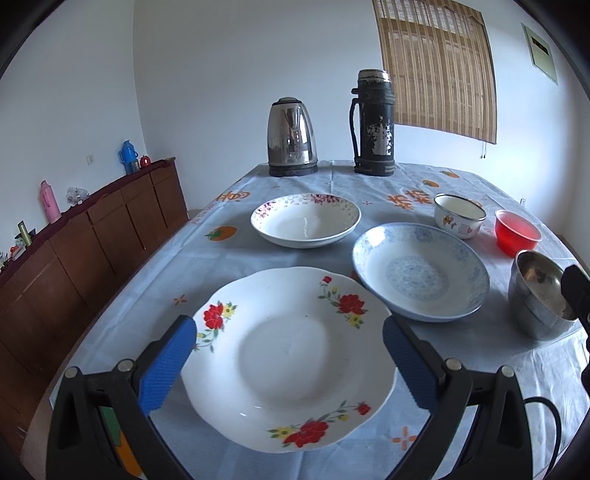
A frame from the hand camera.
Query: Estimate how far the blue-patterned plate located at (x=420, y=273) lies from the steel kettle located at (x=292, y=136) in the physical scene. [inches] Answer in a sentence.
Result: The distance separating the steel kettle located at (x=292, y=136) and the blue-patterned plate located at (x=420, y=273) is roughly 21.3 in.
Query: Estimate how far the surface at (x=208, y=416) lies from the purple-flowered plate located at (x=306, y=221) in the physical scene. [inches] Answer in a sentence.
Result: The distance separating the purple-flowered plate located at (x=306, y=221) and the surface at (x=208, y=416) is roughly 13.1 in.
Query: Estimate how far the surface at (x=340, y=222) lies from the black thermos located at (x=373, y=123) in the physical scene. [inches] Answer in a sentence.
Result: The distance separating the black thermos located at (x=373, y=123) and the surface at (x=340, y=222) is roughly 15.2 in.
